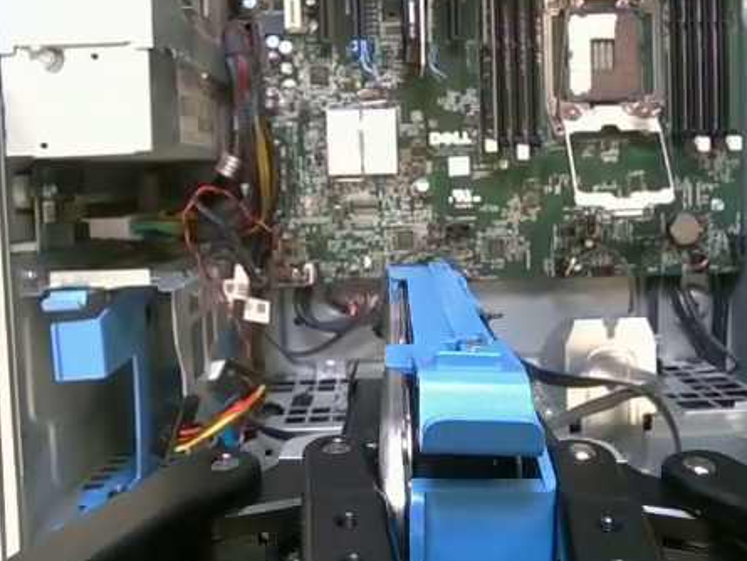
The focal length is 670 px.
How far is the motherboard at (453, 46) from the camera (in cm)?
44.4
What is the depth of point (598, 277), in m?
0.46
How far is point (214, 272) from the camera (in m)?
0.37
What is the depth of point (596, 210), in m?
0.44
